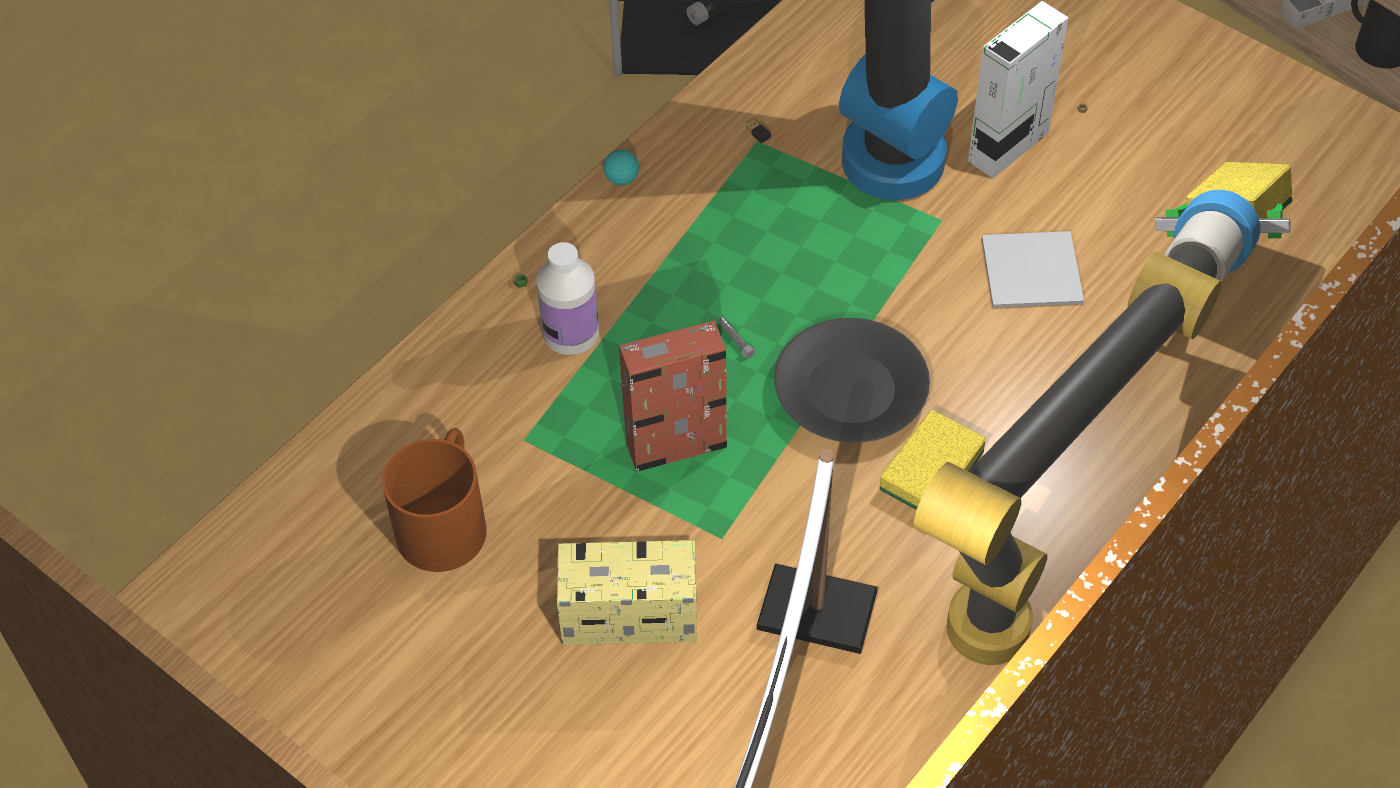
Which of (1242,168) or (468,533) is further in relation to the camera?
(1242,168)

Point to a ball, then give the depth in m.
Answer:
(621,167), 2.323 m

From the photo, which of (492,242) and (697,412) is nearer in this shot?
(697,412)

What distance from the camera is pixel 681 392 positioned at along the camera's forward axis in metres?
2.043

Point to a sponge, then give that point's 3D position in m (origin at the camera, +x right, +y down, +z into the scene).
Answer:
[929, 455], at (0.228, 0.061, 2.104)

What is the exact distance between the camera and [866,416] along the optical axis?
215.9 centimetres

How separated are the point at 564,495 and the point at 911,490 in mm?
344

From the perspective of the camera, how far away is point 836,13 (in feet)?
8.230

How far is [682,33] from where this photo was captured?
11.273ft

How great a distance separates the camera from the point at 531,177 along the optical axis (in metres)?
3.264

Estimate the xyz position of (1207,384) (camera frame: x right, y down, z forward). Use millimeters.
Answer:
(522, -10, 2182)

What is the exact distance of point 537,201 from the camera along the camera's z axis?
10.614 ft

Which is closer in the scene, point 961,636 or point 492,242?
point 961,636

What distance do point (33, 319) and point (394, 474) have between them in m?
1.289

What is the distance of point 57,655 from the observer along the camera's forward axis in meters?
1.845

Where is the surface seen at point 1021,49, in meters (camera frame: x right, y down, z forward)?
(0.336, -0.360, 2.218)

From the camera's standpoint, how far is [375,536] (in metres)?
2.088

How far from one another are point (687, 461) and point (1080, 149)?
0.606m

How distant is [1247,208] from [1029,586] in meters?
0.452
